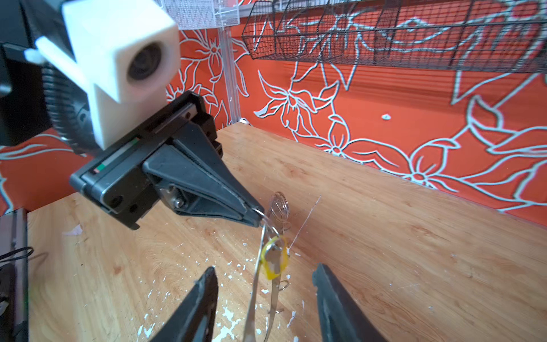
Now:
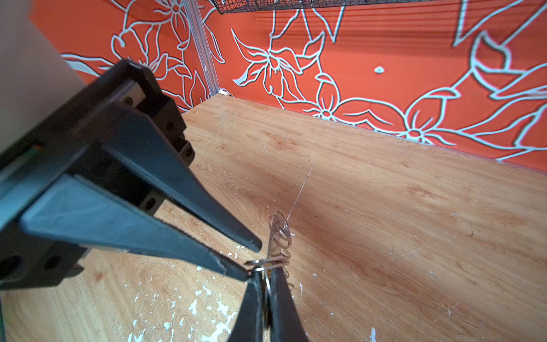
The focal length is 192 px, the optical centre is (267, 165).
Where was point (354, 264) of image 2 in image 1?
[355, 290]
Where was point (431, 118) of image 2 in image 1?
[434, 164]
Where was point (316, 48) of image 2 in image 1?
[331, 93]
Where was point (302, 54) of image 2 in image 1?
[318, 96]
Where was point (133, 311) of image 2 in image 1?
[145, 306]
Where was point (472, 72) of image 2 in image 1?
[469, 127]
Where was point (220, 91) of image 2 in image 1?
[240, 119]
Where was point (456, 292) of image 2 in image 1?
[453, 330]
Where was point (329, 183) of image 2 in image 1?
[335, 212]
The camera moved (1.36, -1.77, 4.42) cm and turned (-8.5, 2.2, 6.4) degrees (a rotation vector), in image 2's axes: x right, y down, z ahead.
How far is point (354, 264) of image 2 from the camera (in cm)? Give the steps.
In image 1: (355, 290)
Lens distortion: small, but non-square pixels can throw off triangulation
Depth ~ 28.9 cm
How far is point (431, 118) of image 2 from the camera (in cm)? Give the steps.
In image 1: (434, 164)
Lens distortion: small
Without the rotation = (434, 164) rotated by (8.5, -2.2, -6.4) degrees = (422, 118)
Parallax in x = 422 - 431 = -9 px, too small to triangulate
Depth ~ 44.8 cm
